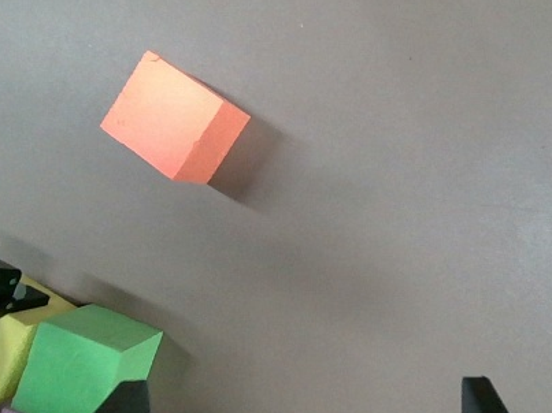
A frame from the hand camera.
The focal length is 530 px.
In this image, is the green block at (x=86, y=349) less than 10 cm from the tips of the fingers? No.
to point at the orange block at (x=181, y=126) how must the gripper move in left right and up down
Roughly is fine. Move 9 cm to the left and 8 cm up to align with the orange block at (x=181, y=126).
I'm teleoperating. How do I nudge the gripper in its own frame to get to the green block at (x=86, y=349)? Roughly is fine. Measured from the fingertips in the gripper frame, the green block at (x=86, y=349) lies 15 cm to the left, 6 cm down and 16 cm forward.
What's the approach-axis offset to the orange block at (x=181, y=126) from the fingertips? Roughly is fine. Looks like 17 cm.
